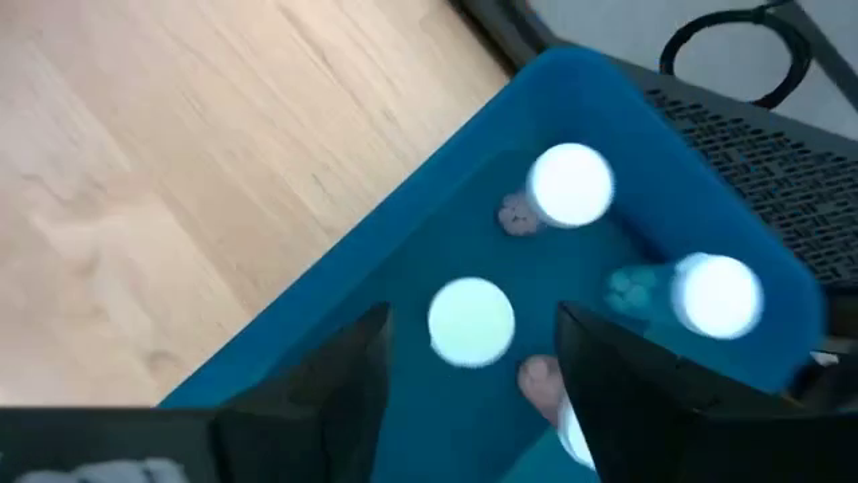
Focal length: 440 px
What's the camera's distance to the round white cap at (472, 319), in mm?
130 mm
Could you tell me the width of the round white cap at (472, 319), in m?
0.026 m
